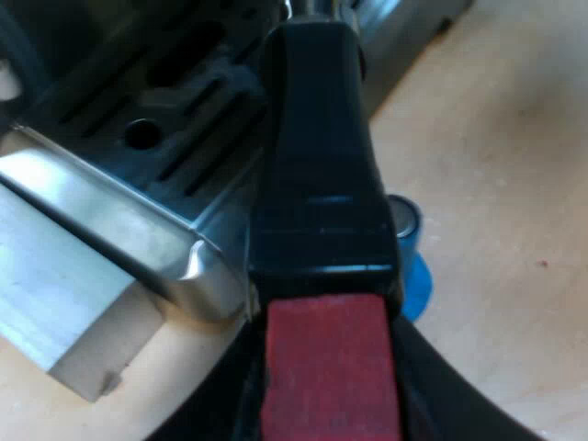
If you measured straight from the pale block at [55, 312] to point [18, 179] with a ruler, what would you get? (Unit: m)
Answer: Somewhere around 0.075 m.
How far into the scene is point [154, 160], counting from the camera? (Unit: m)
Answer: The depth is 0.262 m.
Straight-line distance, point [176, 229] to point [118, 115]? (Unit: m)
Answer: approx 0.075 m
